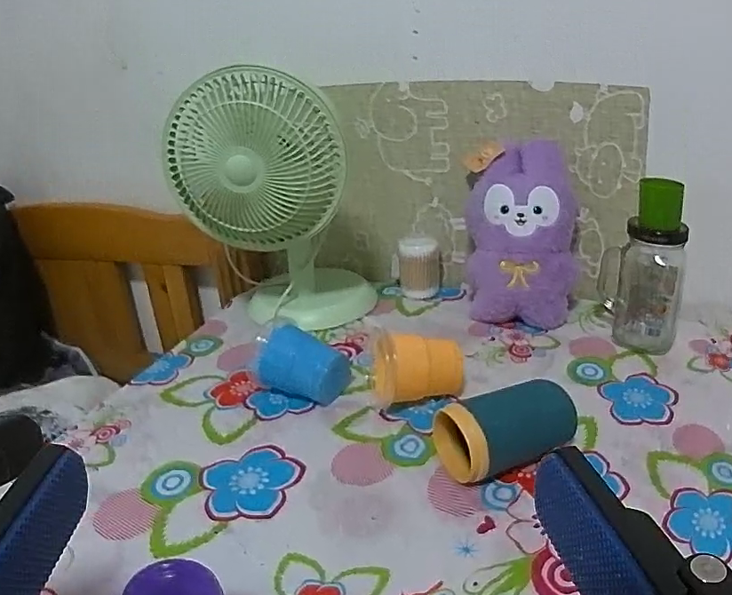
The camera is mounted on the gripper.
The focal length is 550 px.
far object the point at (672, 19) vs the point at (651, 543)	The point at (672, 19)
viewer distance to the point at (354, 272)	79cm
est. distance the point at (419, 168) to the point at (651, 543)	68cm
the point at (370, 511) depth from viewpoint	39cm
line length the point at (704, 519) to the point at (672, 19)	56cm
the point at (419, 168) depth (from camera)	73cm
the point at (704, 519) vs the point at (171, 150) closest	The point at (704, 519)
